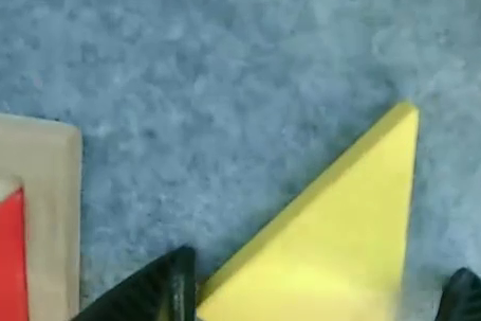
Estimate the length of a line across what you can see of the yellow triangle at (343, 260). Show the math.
Real span ≈ 3.7 cm
Edges: (240, 250), (402, 267)
Apparent span = √((402 − 240)² + (267 − 250)²) = 163 px
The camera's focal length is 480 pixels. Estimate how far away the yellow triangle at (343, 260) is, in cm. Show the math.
Distance = focal length × real span ÷ apparent span = 480 × 3.7 ÷ 163 = 10.9 cm
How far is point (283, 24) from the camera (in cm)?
9.5
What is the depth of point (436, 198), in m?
0.108
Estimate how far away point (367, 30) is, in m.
0.095
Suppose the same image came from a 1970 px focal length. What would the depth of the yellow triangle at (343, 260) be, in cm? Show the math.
Distance = focal length × real span ÷ apparent span = 1970 × 3.7 ÷ 163 = 44.7 cm
